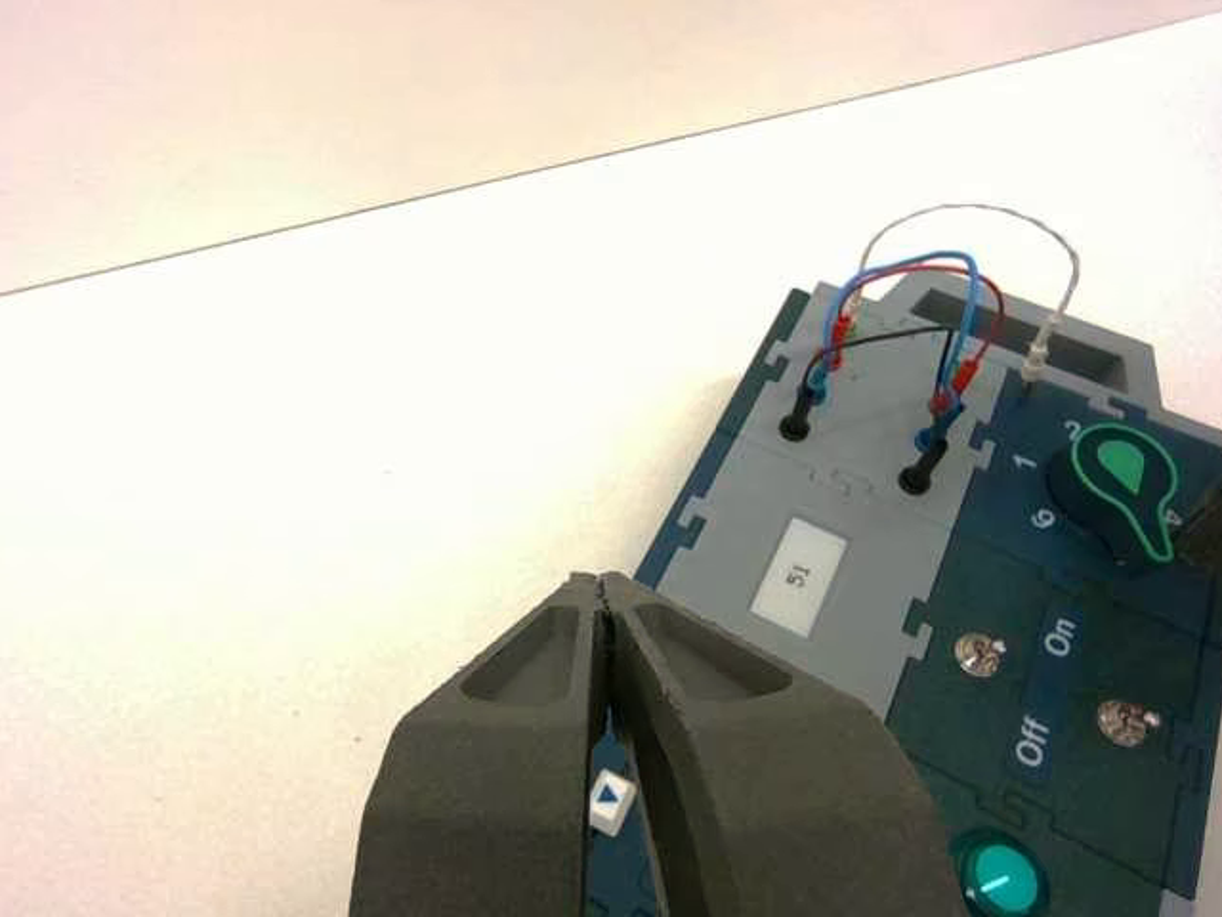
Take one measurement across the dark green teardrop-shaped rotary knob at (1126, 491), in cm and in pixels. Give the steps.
Physical span ≈ 4.6 cm
Edges: (1092, 530), (1164, 449)
Span in pixels = sqrt((1164 - 1092)^2 + (530 - 449)^2) = 108 px
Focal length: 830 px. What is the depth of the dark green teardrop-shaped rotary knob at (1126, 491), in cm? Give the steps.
Distance from the camera = focal length * physical span / span in pixels = 830 * 4.6 / 108 = 35.4 cm
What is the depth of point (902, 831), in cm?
7.0
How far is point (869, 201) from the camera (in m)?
0.577
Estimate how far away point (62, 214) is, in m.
0.514
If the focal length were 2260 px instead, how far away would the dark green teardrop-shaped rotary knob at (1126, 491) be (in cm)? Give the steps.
Distance from the camera = focal length * physical span / span in pixels = 2260 * 4.6 / 108 = 96.3 cm
